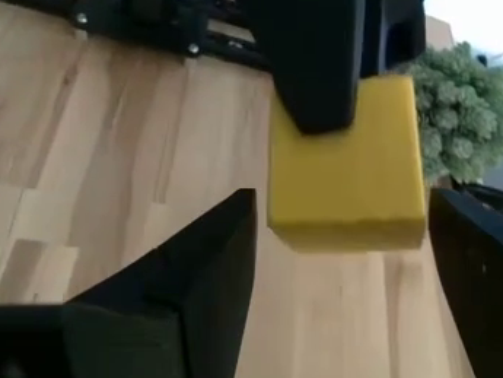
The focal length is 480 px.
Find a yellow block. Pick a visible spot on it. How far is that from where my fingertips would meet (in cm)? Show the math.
Where the fingertips would meet: pixel (351, 207), depth: about 10.9 cm
Yellow block: pixel (346, 203), depth: about 9.8 cm
Forward = object depth - fingertip depth = 9.8 - 10.9 = -1.1 cm
Right of the fingertips: about -0.2 cm
Down from the fingertips: about -0.3 cm
Straight-line distance = sqrt(forward^2 + right^2 + down^2) = sqrt((-1.1)^2 + (-0.2)^2 + (-0.3)^2) = 1.2 cm
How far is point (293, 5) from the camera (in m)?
0.096
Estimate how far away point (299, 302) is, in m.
0.403
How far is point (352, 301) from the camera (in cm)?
42.2
